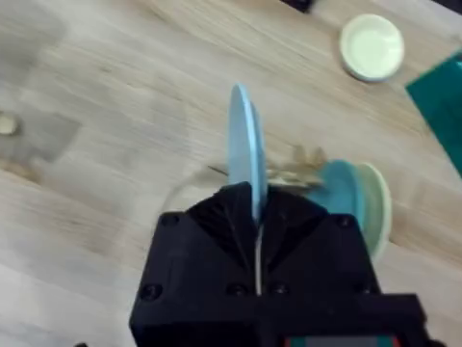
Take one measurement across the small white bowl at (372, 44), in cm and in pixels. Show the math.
Actual span: about 8.2 cm
Edge pixels: (339, 48), (404, 48)
Apparent span = 404 - 339 = 65 px
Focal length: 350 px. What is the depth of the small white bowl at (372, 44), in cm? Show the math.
Distance from the camera = focal length * actual span / apparent span = 350 * 8.2 / 65 = 44.2 cm
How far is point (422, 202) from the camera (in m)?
0.44
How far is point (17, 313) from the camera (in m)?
0.38
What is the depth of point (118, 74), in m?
0.41
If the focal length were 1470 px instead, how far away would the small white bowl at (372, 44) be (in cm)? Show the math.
Distance from the camera = focal length * actual span / apparent span = 1470 * 8.2 / 65 = 185.4 cm
